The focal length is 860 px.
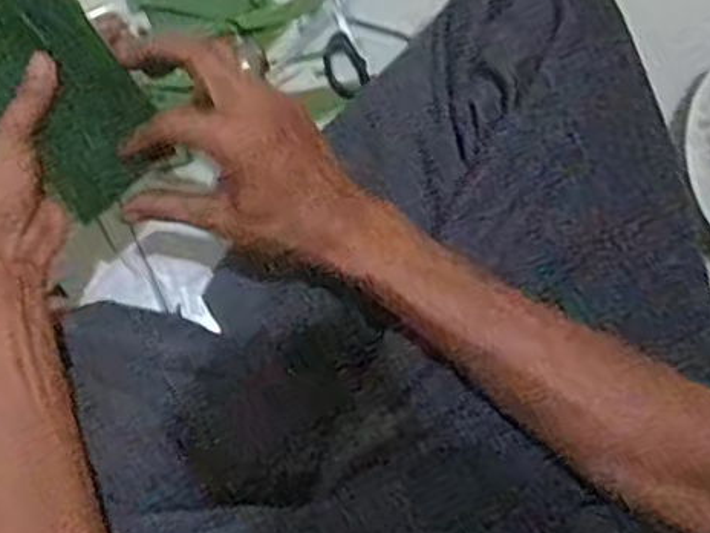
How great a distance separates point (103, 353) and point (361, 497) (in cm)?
17.6

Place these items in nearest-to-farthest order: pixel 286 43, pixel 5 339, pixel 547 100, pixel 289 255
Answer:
pixel 5 339, pixel 289 255, pixel 547 100, pixel 286 43

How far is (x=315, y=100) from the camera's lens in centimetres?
64.9

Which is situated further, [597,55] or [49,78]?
[597,55]

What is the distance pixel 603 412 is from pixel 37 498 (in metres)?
0.286

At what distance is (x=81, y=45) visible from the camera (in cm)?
44.8

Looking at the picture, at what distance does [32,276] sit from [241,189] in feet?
0.395

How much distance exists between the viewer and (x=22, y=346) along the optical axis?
423mm

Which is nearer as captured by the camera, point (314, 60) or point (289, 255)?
point (289, 255)

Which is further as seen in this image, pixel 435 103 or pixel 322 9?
pixel 322 9

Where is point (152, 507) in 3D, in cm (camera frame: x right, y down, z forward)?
(-11.2, 13.2, 46.9)

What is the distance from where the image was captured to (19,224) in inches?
16.97

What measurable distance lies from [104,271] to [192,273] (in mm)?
64

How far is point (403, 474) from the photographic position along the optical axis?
0.498 m

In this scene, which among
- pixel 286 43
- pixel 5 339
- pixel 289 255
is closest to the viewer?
pixel 5 339

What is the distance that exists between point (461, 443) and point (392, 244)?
0.389 ft

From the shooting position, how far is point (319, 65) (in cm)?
65.1

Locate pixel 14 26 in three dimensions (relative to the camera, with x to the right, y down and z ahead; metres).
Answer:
(-0.184, -0.130, 0.435)

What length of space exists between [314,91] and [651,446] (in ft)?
1.110

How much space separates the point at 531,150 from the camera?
0.549 meters

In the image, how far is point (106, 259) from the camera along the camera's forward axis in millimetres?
603

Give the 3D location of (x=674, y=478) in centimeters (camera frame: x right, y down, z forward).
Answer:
(15.1, 10.1, 45.6)

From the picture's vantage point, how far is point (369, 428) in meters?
0.513
